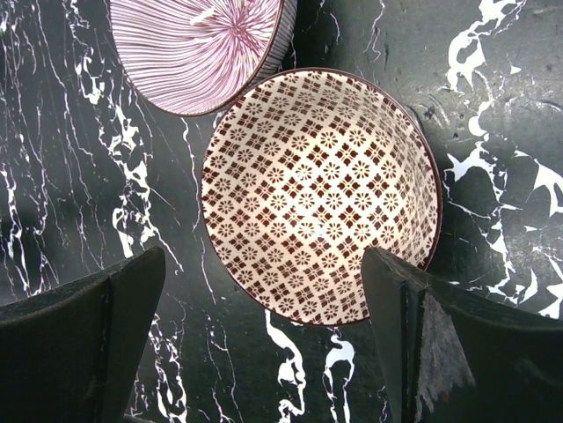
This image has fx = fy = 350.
Prompt: How much is the distance from the surface at (129, 64) to the surface at (534, 27)? Roughly is fine.
Response: 204 mm

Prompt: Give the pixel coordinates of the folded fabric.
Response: Not visible

Prompt: Depth to the lattice bowl at pixel (317, 194), please. Roughly is fine.
Response: 203 mm

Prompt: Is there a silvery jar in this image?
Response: Nope

